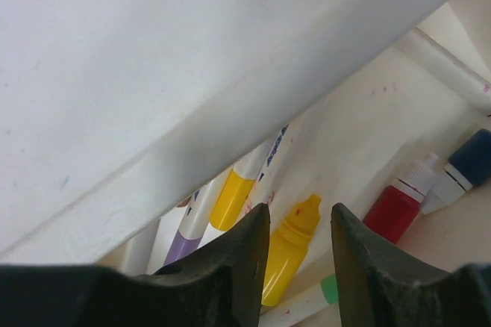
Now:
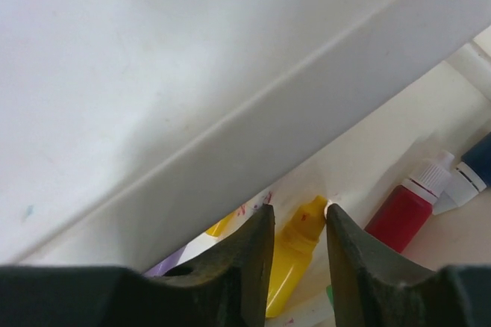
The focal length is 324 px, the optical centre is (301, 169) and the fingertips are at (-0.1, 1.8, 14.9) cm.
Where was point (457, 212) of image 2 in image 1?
[446, 211]
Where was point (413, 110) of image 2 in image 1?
[399, 116]
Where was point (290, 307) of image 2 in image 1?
[286, 298]
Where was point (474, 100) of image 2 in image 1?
[456, 105]
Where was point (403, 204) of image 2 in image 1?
[393, 203]
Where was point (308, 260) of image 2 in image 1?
[304, 253]
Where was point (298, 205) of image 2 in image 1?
[294, 202]
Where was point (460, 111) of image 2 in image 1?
[444, 116]
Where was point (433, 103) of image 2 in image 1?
[417, 109]
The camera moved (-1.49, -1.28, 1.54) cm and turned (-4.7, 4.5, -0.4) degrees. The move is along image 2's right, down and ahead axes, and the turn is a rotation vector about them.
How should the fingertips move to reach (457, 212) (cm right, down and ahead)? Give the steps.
Match in image 1: (446, 211)
Lens distortion: small
With the camera's turn undone = (446, 211) rotated by (4.7, -4.5, 0.4) degrees = (415, 184)
Shift in x = 415 − 457 = -42 px
Pixels from centre = 415 − 301 = 114 px
Depth = (focal length × move right − pixels from centre × move ahead) ÷ shift = (324 × (-1.49) − 114 × 1.54) ÷ (-42) = (-482.76 − 175.56) ÷ (-42) = -658.32 ÷ (-42) = 15.7 cm
Right of the camera = (x − centre x) × depth ÷ focal length = (457 − 301) × 15.7 ÷ 324 = 7.6 cm
Down from the camera = (y − centre y) × depth ÷ focal length = (212 − 169) × 15.7 ÷ 324 = 2.1 cm
From the fingertips = (right, down, depth) − fingertips = (7.6, 2.1, 15.7) − (-0.1, 1.8, 14.9) = (7.7, 0.3, 0.8) cm
Between the fingers? no
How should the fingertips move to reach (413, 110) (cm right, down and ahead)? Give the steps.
Match in image 1: (399, 116)
Lens distortion: small
With the camera's turn undone = (399, 116) rotated by (4.7, -4.5, 0.4) degrees = (374, 90)
Shift in x = 374 − 413 = -39 px
Pixels from centre = 374 − 301 = 73 px
Depth = (focal length × move right − pixels from centre × move ahead) ÷ shift = (324 × (-1.49) − 73 × 1.54) ÷ (-39) = (-482.76 − 112.42) ÷ (-39) = -595.18 ÷ (-39) = 15.3 cm
Right of the camera = (x − centre x) × depth ÷ focal length = (413 − 301) × 15.3 ÷ 324 = 5.3 cm
Down from the camera = (y − centre y) × depth ÷ focal length = (110 − 169) × 15.3 ÷ 324 = -2.8 cm
From the fingertips = (right, down, depth) − fingertips = (5.3, -2.8, 15.3) − (-0.1, 1.8, 14.9) = (5.4, -4.6, 0.4) cm
Between the fingers? no
